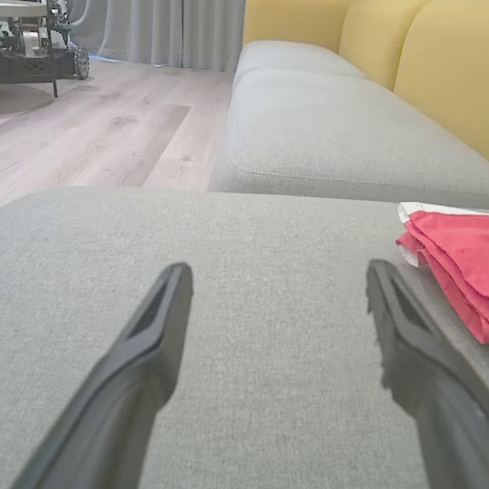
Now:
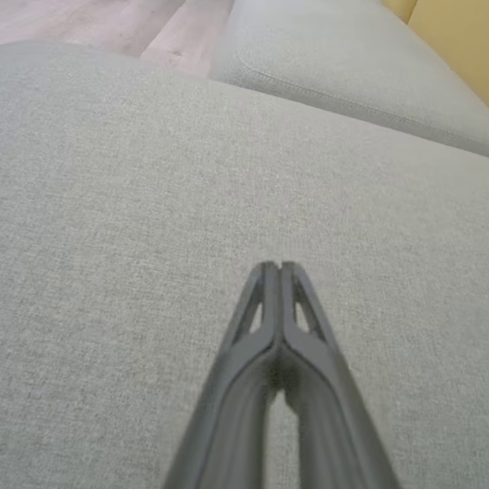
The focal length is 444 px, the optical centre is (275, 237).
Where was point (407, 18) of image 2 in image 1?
[392, 86]
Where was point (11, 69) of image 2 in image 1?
[23, 224]
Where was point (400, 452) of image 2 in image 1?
out of view
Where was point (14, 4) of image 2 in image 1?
[37, 146]
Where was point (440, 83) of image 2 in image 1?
[428, 144]
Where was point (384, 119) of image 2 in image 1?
[378, 190]
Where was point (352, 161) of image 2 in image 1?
[338, 248]
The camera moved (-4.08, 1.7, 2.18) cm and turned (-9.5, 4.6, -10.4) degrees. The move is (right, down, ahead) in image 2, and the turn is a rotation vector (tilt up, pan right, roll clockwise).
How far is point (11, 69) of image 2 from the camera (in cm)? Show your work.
Match in image 1: (23, 224)
Lens distortion: too large to triangulate
Depth ≈ 38.6 cm
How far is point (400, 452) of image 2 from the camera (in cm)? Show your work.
Match in image 1: out of view, so can't triangulate
Depth ≈ 21.5 cm
